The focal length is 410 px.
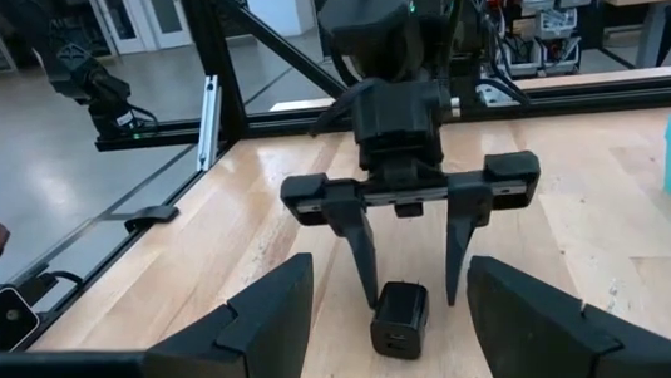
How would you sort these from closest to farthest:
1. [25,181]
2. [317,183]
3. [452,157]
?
1. [317,183]
2. [452,157]
3. [25,181]

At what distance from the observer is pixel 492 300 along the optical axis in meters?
0.088

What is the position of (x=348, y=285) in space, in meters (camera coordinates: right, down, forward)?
(0.011, 0.078, 0.327)

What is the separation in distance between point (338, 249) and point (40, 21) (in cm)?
56.8

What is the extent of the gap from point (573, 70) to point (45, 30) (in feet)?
7.475

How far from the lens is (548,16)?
1.980m

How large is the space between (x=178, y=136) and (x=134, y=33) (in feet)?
16.148

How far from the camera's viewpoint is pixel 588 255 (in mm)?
309

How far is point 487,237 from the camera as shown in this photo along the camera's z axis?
349 millimetres

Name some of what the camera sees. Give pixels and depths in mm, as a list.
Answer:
- adapter (400,317): 251 mm

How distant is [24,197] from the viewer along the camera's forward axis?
259.7 cm

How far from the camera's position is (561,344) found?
0.209ft

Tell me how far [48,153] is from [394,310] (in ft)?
12.367

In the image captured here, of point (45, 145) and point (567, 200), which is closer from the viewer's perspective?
point (567, 200)

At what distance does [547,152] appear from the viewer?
463mm

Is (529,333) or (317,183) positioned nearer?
(529,333)

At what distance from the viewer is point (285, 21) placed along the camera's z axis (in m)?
4.784

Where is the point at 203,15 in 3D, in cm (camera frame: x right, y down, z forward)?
(-18.2, -24.1, 57.8)
